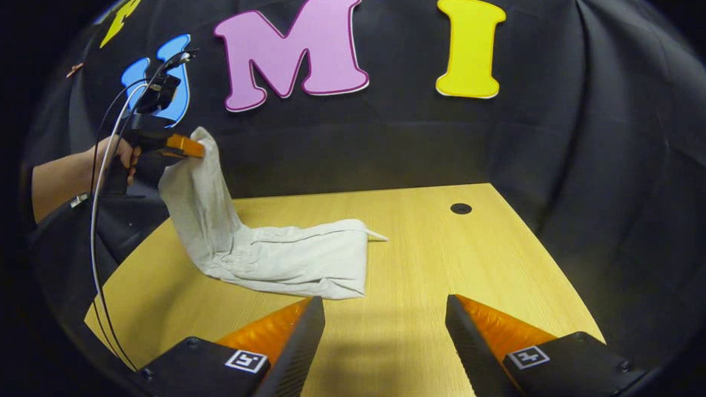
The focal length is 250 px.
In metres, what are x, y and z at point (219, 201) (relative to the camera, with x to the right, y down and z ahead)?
(-0.295, 0.007, 0.478)

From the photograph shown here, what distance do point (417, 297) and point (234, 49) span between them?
74.7 centimetres

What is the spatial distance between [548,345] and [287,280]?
44.7 cm

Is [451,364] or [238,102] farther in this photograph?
[238,102]

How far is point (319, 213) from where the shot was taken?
0.667 m

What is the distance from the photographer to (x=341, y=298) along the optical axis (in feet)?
1.303

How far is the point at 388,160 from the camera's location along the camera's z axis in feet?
2.158

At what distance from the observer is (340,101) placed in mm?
548

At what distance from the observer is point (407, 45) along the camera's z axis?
43.2 centimetres

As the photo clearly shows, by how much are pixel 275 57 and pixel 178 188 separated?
1.290ft

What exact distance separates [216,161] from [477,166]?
676mm

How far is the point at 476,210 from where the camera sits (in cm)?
57.8

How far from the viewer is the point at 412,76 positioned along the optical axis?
19.05 inches

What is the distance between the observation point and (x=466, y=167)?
64.6 cm

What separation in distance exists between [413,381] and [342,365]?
105 millimetres

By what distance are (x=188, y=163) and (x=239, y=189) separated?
379mm

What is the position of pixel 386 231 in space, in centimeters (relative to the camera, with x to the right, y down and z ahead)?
(7.8, 8.8, 56.0)

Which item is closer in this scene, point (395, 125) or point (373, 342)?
point (373, 342)

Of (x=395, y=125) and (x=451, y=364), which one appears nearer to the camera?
(x=451, y=364)

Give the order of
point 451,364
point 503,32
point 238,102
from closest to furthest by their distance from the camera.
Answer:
point 451,364, point 503,32, point 238,102

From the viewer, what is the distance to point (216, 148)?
443mm

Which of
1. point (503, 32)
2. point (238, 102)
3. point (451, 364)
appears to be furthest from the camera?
point (238, 102)

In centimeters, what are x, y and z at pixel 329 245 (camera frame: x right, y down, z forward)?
(-4.9, 11.0, 49.6)
